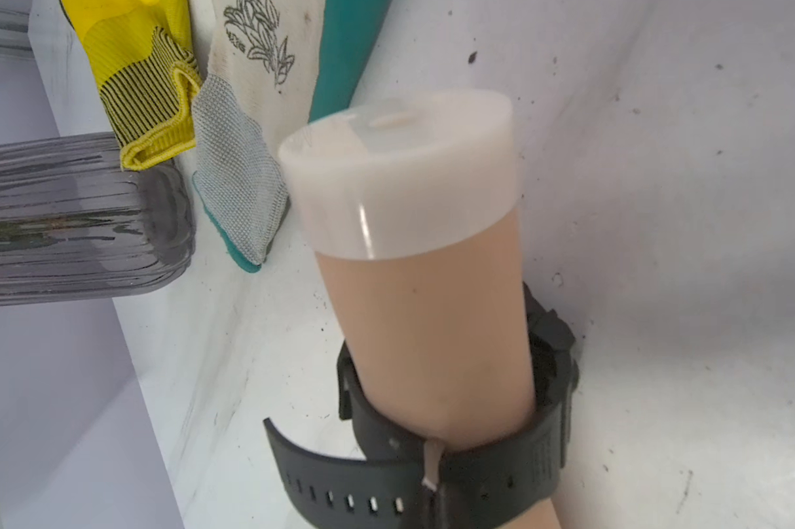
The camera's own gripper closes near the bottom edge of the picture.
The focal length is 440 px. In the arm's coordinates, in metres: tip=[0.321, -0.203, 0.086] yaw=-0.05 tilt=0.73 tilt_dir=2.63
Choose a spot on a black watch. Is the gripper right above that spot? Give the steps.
Black watch: pixel (350, 494)
Spot straight below the gripper: (468, 484)
Offset right in the image ≈ -0.021 m
Offset up in the image ≈ -0.001 m
Image right, in the arm's axes = (cos(yaw), sin(yaw)) = (cos(-0.05), sin(-0.05)) = (0.999, -0.050)
Image up, in the arm's axes = (-sin(yaw), cos(yaw)) = (0.050, 0.999)
Move = offset right · image right + offset up · image up = -0.021 · (0.999, -0.050) + (-0.001) · (0.050, 0.999) = (-0.021, 0.000) m
Goal = tip + move = (0.321, -0.203) + (-0.021, 0.000) = (0.300, -0.203) m
Distance to move = √((-0.021)² + 0.000²) = 0.021 m
Lined up (within 0.02 m)? 0.021 ≥ 0.02, so no
